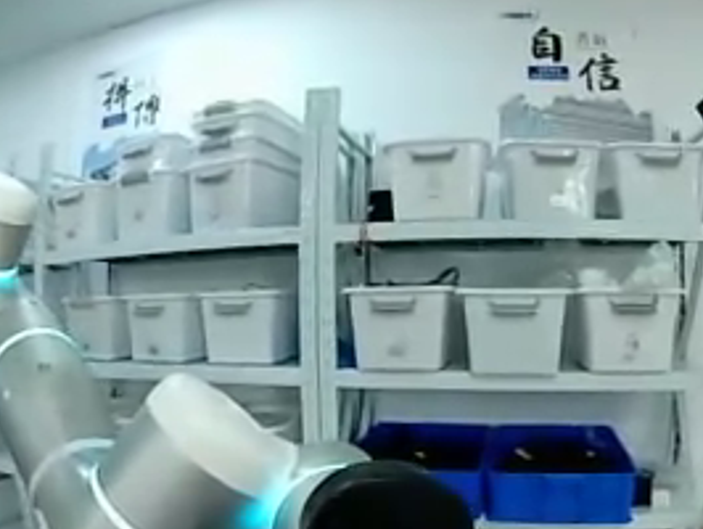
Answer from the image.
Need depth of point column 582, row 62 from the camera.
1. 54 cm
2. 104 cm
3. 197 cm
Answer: 3.
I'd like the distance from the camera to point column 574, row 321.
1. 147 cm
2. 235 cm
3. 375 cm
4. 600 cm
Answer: 1.
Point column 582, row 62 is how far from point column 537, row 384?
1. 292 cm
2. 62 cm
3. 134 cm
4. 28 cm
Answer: 3.
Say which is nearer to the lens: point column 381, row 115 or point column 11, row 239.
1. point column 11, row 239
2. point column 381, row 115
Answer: 1.
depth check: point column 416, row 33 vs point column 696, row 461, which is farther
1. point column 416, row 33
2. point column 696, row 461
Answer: 1.
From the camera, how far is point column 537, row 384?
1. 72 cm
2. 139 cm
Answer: 2.
